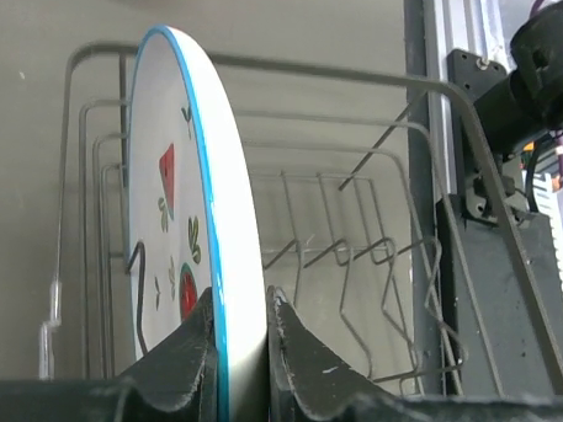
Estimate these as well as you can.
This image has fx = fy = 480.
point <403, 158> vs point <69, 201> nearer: point <69, 201>
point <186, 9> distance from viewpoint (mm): 424
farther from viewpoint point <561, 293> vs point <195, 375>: point <561, 293>
